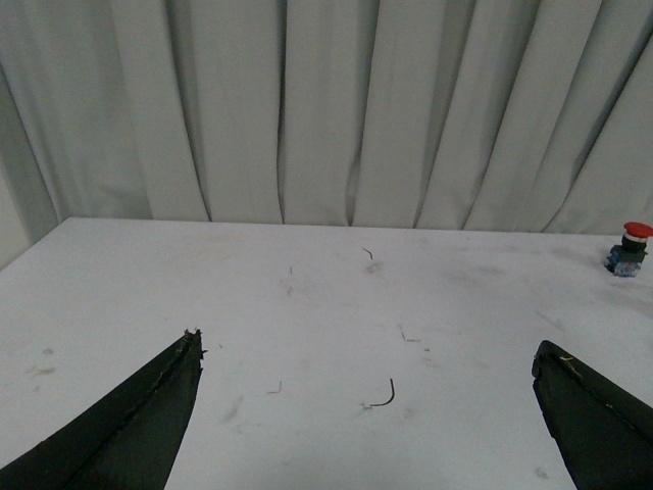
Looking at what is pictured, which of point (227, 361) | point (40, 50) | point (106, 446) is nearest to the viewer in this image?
point (106, 446)

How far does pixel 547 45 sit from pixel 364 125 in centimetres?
25.3

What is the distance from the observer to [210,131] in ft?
1.93

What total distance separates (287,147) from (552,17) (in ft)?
1.25

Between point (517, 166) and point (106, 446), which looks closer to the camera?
point (106, 446)

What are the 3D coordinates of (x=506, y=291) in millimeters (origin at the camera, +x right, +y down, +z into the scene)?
(249, 56, 562)

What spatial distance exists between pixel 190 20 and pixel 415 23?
0.29m

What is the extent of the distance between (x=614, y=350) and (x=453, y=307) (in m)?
0.19

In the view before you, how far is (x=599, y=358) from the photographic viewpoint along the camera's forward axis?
460 millimetres

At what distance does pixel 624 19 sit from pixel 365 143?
355mm

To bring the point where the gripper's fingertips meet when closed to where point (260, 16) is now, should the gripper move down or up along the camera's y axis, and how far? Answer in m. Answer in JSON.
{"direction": "up", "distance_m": 0.315}

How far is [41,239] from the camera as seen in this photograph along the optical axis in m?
0.63

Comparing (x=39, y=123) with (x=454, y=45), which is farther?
(x=39, y=123)

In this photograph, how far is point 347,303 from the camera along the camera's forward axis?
1.727ft

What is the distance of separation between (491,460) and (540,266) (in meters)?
0.36

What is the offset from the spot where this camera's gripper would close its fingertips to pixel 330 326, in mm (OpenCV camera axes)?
(-5, 69, 387)

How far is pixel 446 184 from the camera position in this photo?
64.6cm

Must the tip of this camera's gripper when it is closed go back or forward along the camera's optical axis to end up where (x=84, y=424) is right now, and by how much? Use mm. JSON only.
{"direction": "back", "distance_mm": 34}

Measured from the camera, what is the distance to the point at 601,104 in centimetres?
57.1

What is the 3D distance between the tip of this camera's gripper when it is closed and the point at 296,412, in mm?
312

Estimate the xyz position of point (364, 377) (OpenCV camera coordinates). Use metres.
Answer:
(0.039, 0.131, 0.422)

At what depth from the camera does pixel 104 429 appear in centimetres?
6.7

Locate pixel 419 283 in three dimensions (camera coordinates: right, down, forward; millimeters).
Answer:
(130, 45, 570)

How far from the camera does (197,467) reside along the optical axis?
333 millimetres

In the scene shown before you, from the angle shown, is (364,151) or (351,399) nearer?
(351,399)

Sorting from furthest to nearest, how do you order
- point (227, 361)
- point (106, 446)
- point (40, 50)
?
point (40, 50) → point (227, 361) → point (106, 446)

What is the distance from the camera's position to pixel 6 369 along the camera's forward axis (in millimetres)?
414
